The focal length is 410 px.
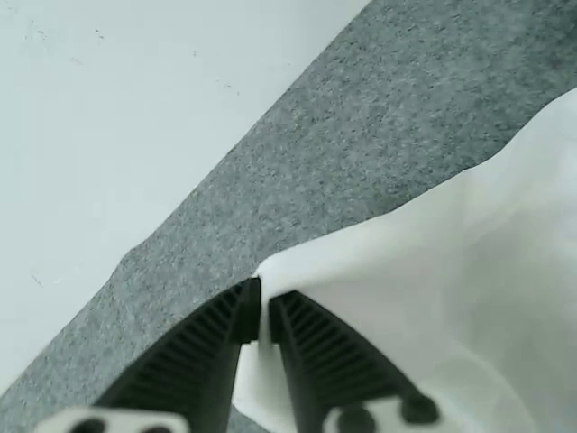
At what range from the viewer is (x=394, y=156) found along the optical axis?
244 millimetres

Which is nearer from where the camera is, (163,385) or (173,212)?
(163,385)

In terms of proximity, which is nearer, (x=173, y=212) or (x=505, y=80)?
(x=505, y=80)

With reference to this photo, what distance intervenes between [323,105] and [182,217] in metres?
0.15

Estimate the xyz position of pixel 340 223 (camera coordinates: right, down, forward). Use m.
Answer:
(0.033, 0.003, 0.249)

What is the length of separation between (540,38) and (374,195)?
0.395ft

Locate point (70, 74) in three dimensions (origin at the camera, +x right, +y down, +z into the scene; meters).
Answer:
(-0.133, -0.089, 0.253)

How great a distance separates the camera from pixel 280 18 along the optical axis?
288mm

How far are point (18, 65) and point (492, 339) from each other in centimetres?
28.6

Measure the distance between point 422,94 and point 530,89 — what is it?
5.8cm

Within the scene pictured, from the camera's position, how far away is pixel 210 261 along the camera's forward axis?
30.2 centimetres

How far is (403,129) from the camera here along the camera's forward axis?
0.812 ft

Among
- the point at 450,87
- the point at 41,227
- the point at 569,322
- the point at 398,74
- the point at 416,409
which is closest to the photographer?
the point at 416,409

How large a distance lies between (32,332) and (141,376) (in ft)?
1.15

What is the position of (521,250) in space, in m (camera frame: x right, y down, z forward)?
(0.097, 0.013, 0.170)

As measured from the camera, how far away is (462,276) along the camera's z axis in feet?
0.59

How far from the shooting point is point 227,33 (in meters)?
0.28

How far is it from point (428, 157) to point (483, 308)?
9.4cm

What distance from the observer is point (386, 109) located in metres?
0.26

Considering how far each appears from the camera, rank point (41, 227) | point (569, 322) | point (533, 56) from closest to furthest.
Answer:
point (569, 322) < point (533, 56) < point (41, 227)

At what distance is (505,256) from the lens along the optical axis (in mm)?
173

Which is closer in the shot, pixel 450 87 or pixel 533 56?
pixel 533 56

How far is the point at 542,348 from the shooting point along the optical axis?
15.5 centimetres
